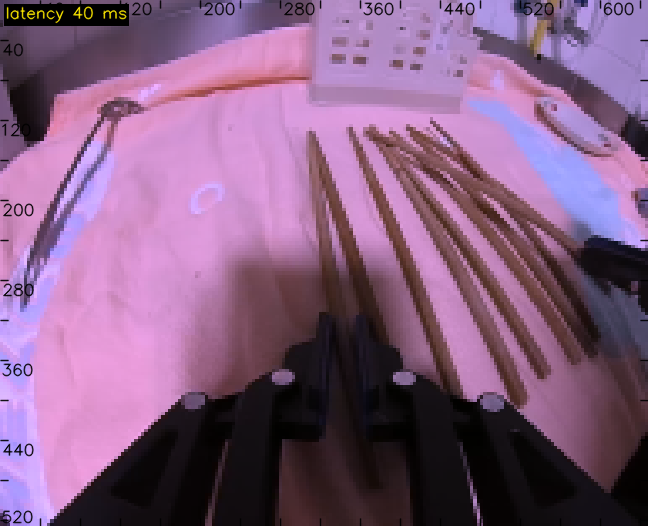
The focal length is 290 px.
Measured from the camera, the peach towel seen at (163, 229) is 0.154 meters away.
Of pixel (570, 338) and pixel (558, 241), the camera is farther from pixel (558, 241).
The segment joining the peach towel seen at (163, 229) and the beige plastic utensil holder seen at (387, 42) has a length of 0.256 meters.
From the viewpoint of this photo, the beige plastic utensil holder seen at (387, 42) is 0.214 meters away.
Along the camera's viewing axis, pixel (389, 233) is 0.162 meters out.
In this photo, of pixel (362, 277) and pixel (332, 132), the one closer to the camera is pixel (362, 277).
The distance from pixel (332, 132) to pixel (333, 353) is 0.186 meters.
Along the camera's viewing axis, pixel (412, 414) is 0.066 meters out.
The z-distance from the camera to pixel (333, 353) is 0.120 meters.
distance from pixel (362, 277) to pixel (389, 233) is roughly 0.036 meters
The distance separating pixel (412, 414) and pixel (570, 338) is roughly 0.131 meters.
